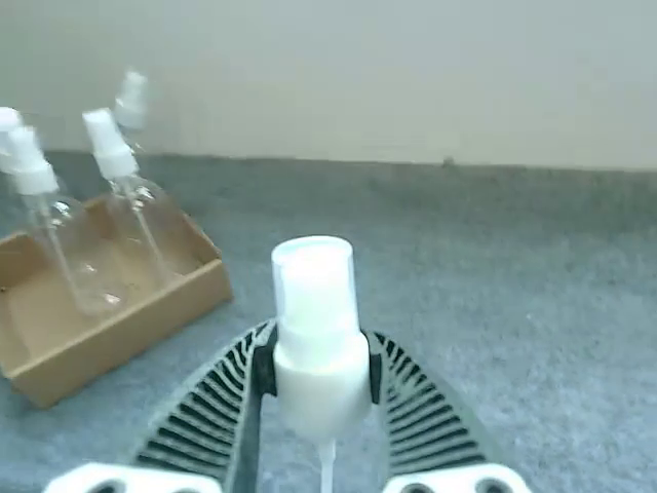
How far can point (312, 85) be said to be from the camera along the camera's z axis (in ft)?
1.47

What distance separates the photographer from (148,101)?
0.49 metres

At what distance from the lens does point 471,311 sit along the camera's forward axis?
0.34 metres

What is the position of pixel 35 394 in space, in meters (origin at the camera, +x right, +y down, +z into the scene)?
(-0.197, 0.095, 0.299)

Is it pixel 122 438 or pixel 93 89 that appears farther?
pixel 93 89

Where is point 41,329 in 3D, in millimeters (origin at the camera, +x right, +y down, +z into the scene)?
(-231, 63, 359)

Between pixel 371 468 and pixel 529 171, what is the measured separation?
328mm

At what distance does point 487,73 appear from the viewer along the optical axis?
413 millimetres

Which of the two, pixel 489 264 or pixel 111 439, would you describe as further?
pixel 489 264

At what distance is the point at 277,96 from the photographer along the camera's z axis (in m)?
0.46

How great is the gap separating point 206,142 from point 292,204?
0.14 meters

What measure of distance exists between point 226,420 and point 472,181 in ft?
1.34

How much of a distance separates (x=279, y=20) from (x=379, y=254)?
22.6 cm

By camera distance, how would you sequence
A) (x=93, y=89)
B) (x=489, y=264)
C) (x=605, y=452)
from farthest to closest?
(x=93, y=89), (x=489, y=264), (x=605, y=452)

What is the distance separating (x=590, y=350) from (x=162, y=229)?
31.4cm

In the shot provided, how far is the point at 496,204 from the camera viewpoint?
42.8cm

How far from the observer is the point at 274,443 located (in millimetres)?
283

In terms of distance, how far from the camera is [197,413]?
0.09m

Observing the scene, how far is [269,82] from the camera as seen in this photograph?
0.46m

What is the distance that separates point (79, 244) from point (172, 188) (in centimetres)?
16.7

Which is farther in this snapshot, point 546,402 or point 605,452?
point 546,402

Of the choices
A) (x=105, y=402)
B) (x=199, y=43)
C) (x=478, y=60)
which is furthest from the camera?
(x=199, y=43)

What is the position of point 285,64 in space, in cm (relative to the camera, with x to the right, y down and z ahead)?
(-5.2, -17.3, 44.0)
